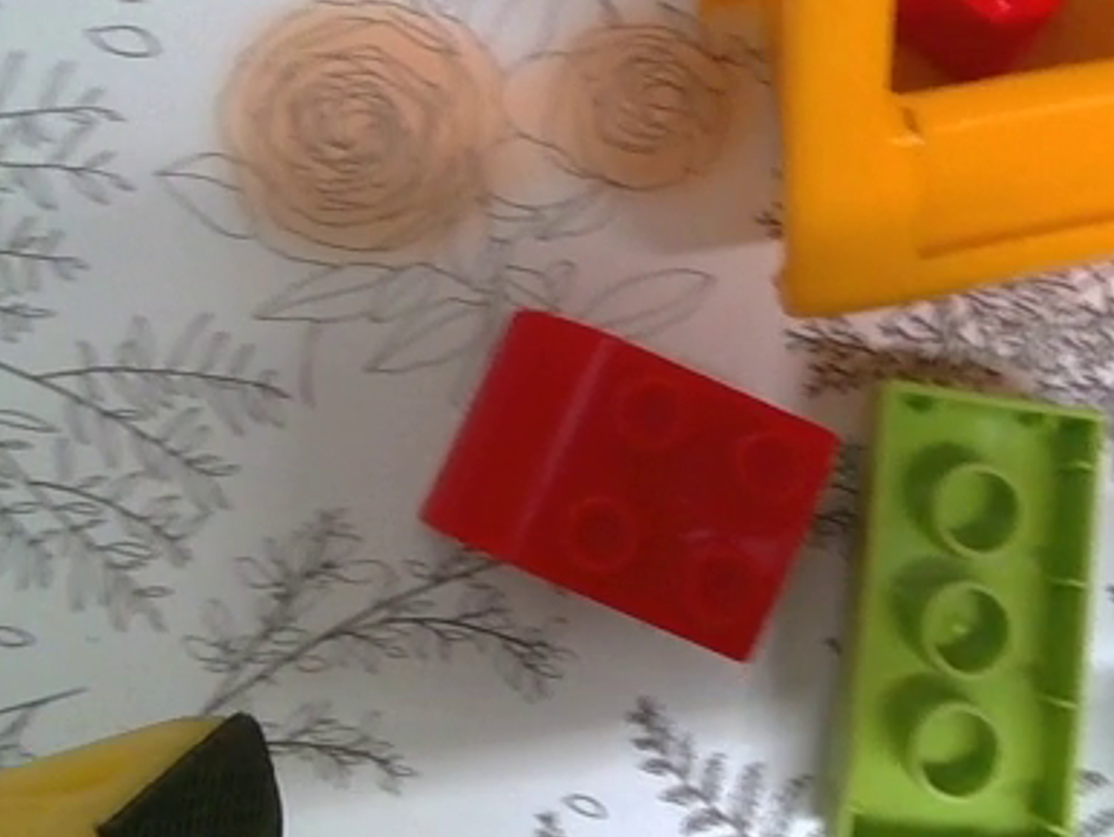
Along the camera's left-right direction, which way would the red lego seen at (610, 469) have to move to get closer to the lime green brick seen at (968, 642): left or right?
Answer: right
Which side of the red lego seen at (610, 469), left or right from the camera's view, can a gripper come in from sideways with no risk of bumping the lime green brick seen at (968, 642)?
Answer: left
